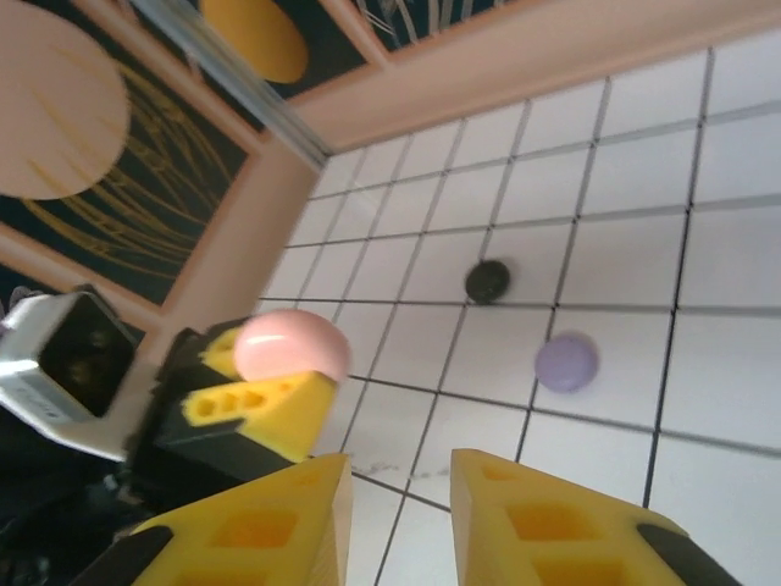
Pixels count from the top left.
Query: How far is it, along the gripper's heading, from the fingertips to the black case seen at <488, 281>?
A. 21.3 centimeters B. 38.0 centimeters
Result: B
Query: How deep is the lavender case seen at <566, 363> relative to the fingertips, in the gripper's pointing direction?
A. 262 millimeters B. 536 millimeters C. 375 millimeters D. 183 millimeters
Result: A
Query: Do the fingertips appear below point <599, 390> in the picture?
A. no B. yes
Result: B
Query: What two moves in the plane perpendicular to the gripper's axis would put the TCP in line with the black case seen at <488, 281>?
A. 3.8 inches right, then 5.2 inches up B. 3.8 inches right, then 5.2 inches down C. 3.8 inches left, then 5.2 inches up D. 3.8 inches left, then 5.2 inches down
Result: B
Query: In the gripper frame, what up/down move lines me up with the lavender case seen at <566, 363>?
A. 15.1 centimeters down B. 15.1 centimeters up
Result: A
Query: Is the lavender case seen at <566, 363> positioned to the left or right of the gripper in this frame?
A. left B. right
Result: B
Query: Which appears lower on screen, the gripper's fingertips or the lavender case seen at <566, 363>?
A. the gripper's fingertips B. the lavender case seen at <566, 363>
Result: A
